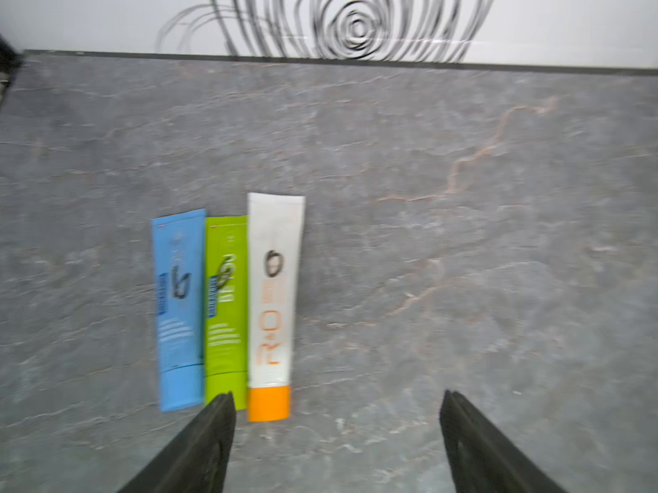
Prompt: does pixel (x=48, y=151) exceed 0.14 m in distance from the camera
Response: Yes

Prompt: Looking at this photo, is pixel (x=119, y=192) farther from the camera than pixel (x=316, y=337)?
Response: Yes

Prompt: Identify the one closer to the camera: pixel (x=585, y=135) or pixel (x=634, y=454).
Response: I'd say pixel (x=634, y=454).

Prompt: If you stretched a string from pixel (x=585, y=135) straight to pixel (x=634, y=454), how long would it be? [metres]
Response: Roughly 0.293 m.

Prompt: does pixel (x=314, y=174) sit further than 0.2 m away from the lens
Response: Yes

